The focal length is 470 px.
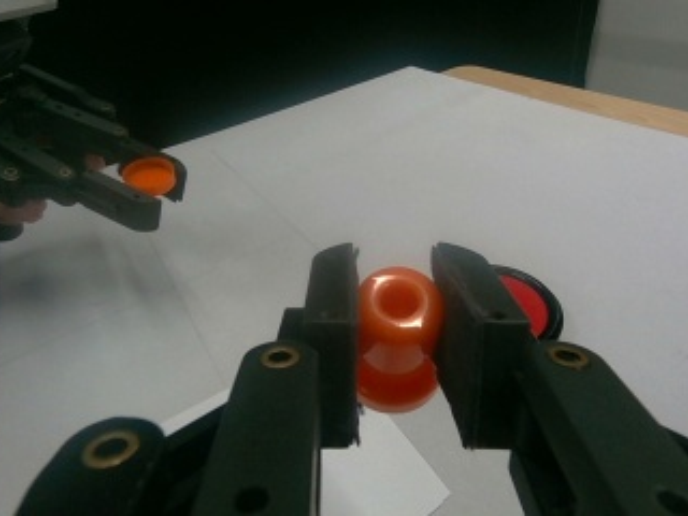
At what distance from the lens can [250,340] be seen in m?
0.257

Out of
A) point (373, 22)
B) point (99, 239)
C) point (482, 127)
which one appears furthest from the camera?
point (373, 22)

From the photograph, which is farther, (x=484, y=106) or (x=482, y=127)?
(x=484, y=106)

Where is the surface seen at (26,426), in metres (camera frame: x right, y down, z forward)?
(-0.156, 0.083, 0.232)

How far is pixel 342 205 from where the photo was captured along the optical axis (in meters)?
0.358

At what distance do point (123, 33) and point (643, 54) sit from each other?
1.597m

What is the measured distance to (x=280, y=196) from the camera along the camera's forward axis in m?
0.382

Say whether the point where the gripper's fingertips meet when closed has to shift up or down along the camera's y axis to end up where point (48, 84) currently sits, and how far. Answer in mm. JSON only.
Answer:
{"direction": "up", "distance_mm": 104}

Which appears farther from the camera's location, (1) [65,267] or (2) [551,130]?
(2) [551,130]

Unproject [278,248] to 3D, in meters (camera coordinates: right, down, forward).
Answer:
(-0.045, -0.007, 0.325)

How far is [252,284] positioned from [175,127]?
1.142 ft

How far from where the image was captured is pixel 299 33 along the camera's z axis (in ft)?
2.105

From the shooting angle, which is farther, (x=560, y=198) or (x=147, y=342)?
(x=560, y=198)

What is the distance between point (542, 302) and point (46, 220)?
0.401 m

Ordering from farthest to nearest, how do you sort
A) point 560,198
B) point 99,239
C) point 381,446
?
point 99,239 → point 560,198 → point 381,446

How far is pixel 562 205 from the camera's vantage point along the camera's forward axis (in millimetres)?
316

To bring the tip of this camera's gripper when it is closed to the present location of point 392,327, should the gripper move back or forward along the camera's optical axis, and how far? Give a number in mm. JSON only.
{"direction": "back", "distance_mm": 32}

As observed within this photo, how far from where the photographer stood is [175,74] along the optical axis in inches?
21.62

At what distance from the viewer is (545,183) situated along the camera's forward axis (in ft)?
1.121

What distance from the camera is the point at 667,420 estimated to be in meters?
0.185

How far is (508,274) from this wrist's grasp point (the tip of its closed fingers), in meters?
0.157

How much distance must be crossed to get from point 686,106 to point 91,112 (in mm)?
1737

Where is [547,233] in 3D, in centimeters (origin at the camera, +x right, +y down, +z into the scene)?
(12.9, -1.6, 29.4)

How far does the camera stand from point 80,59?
487 mm

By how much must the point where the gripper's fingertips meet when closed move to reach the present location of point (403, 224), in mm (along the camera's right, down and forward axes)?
(30, -30, 213)

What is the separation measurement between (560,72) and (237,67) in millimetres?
995

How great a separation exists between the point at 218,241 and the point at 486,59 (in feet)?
2.793
